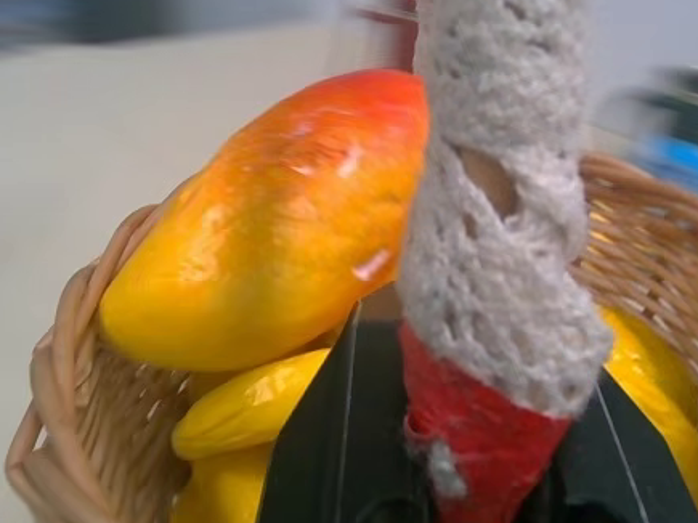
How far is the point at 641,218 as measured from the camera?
0.725ft

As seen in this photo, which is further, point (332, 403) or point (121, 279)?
point (121, 279)

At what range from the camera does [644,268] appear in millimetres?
217

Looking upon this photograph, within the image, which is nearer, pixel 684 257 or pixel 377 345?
pixel 377 345

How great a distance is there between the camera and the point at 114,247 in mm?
164

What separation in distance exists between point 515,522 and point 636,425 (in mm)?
16

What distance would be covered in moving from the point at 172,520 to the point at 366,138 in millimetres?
116

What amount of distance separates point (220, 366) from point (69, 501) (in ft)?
0.146

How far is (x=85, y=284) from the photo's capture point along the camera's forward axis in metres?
0.159

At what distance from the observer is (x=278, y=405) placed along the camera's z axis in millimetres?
138

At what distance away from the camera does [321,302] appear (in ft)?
0.480

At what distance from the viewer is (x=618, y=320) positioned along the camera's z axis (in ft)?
0.700

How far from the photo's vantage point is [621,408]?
0.215ft

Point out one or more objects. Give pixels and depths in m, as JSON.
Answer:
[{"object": "red-to-yellow mango", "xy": [280, 239], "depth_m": 0.145}]

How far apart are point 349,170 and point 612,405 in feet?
0.301

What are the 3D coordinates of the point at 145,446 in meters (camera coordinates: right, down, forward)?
(-0.054, 0.049, 0.174)

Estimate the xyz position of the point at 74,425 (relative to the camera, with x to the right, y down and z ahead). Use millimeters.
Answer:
(-57, 35, 138)

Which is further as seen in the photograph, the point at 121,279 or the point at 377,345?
the point at 121,279
